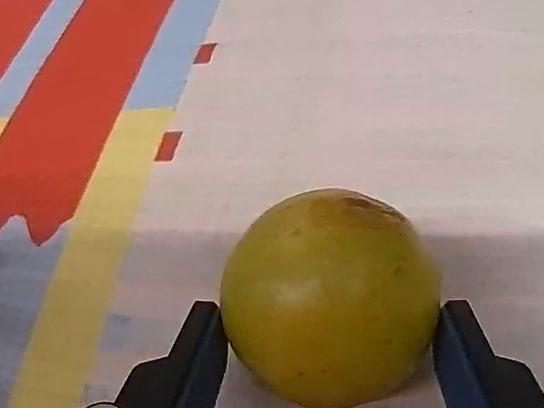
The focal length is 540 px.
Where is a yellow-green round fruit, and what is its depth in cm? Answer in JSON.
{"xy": [331, 298], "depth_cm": 9.7}
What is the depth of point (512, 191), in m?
0.157
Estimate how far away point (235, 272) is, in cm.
10.9
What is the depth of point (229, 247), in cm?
15.8
